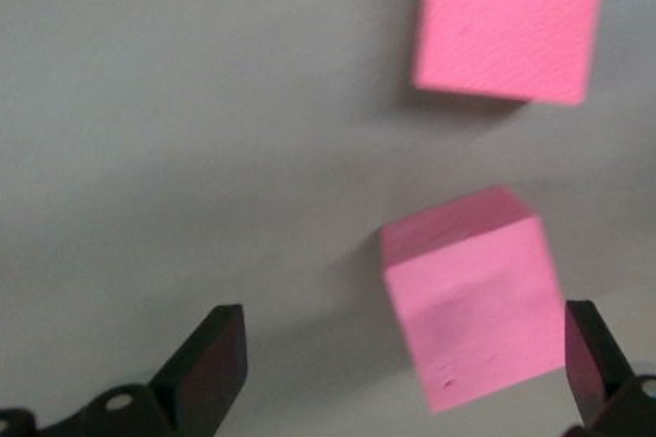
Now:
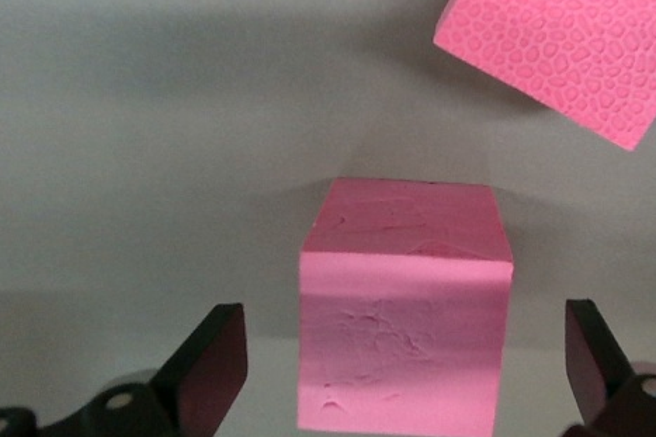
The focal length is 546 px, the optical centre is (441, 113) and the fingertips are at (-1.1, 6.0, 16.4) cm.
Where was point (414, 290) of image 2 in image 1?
[475, 267]
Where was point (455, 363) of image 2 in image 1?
[527, 309]
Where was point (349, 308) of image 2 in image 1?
[434, 299]
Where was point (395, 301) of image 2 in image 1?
[465, 280]
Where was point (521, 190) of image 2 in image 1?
[525, 177]
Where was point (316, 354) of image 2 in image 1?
[424, 346]
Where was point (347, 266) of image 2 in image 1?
[421, 267]
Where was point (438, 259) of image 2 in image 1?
[485, 234]
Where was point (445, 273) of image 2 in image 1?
[493, 242]
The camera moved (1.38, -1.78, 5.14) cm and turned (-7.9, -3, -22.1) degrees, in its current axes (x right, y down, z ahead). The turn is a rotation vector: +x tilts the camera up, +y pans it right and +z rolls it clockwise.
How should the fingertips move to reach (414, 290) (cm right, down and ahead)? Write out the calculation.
In image 1: (475, 267)
Lens distortion: small
Corrected for the turn = (475, 267) rotated by (7.9, 3, 22.1) degrees = (457, 197)
Disparity in y = 197 - 290 = -93 px
Pixels from centre = 197 - 113 = 84 px
Depth = (focal length * move down - pixels from centre * move ahead) / disparity = (546 * (-1.78) - 84 * 5.14) / (-93) = (-971.88 - 431.76) / (-93) = -1403.64 / (-93) = 15.1 cm
Right of the camera = (x - centre x) * depth / focal length = (414 - 441) * 15.1 / 546 = -0.7 cm
Down from the camera = (y - centre y) * depth / focal length = (290 - 113) * 15.1 / 546 = 4.9 cm
Offset = (right, down, depth) - fingertips = (-0.7, 4.9, 15.1) - (-1.1, 6.0, 16.4) = (0.4, -1.1, -1.3) cm
Would the fingertips close on that exact spot? maybe
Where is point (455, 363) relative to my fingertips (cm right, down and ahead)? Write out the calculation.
In image 1: (527, 309)
Lens distortion: small
Corrected for the turn = (527, 309) rotated by (7.9, 3, 22.1) degrees = (488, 252)
Disparity in y = 252 - 363 = -111 px
Pixels from centre = 252 - 113 = 139 px
Depth = (focal length * move down - pixels from centre * move ahead) / disparity = (546 * (-1.78) - 139 * 5.14) / (-111) = (-971.88 - 714.46) / (-111) = -1686.34 / (-111) = 15.2 cm
Right of the camera = (x - centre x) * depth / focal length = (455 - 441) * 15.2 / 546 = 0.4 cm
Down from the camera = (y - centre y) * depth / focal length = (363 - 113) * 15.2 / 546 = 7.0 cm
Offset = (right, down, depth) - fingertips = (0.4, 7.0, 15.2) - (-1.1, 6.0, 16.4) = (1.5, 1.0, -1.2) cm
Would the fingertips close on that exact spot? yes
